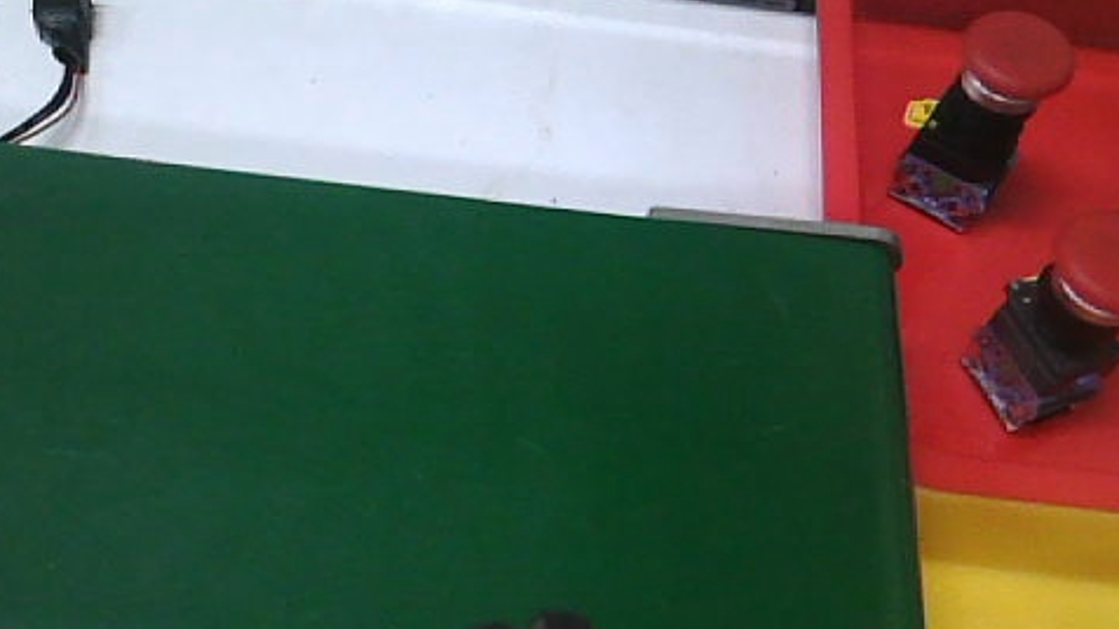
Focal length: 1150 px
Q: I'd like the distance from the camera to the red button @ (1016, 52). In metres, please. Answer in JSON.
A: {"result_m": 0.384}
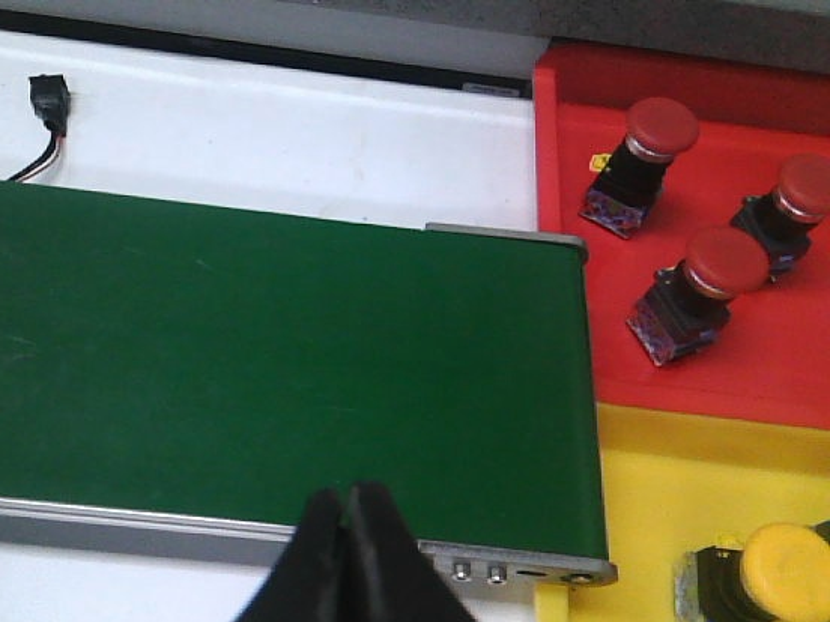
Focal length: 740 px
Q: I'd like the distance from the camera to the yellow button @ (785, 564). In metres, please. Answer in JSON.
A: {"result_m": 0.281}
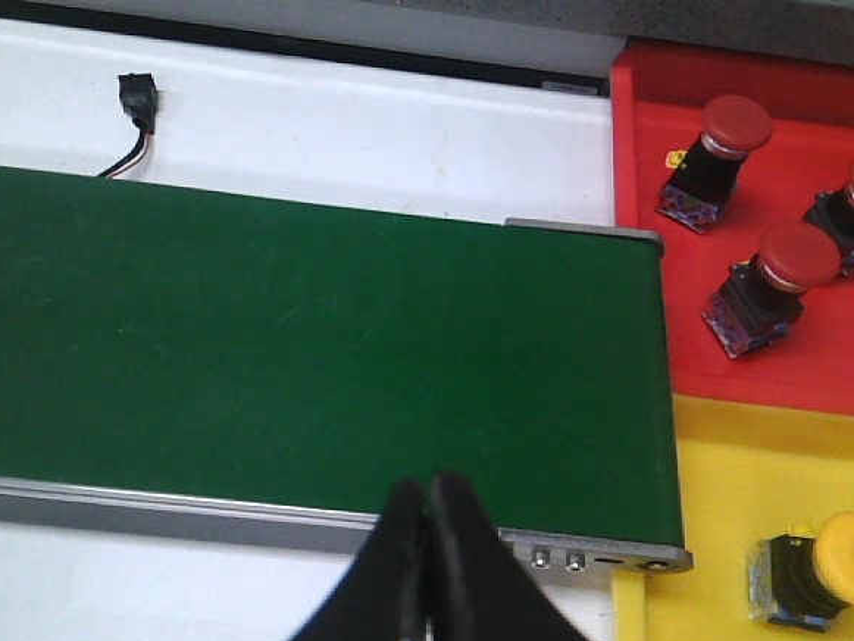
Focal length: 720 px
Q: I'd like the distance from the camera to the yellow tray @ (765, 471). In metres, please. Answer in JSON.
A: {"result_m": 0.372}
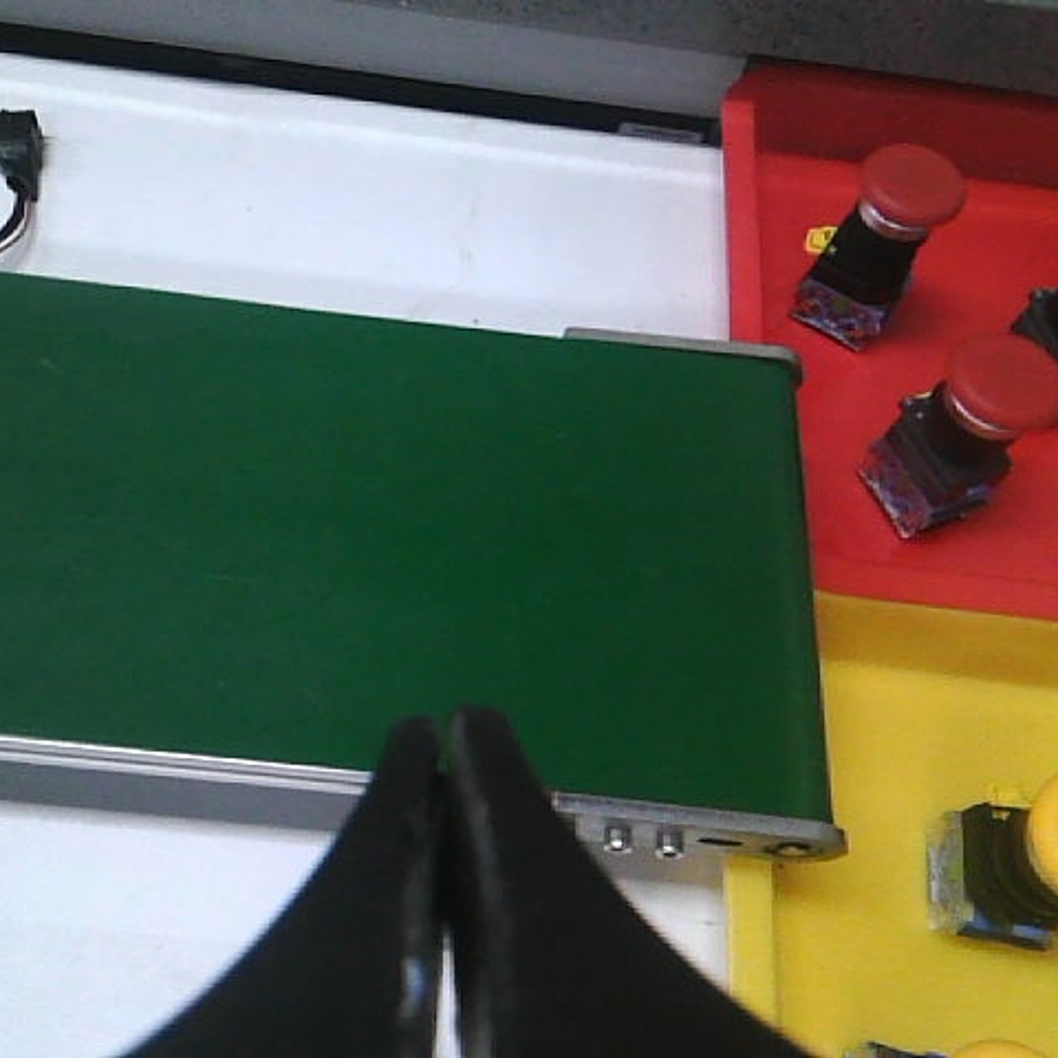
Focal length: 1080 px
Q: I'd like the distance from the camera to the yellow tray. In metres, please. Answer in JSON.
A: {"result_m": 0.371}
